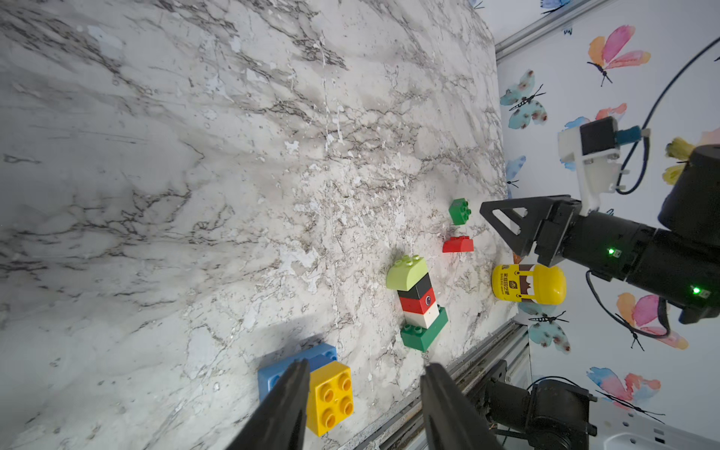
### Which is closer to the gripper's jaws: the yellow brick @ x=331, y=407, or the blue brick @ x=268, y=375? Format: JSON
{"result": "yellow brick"}

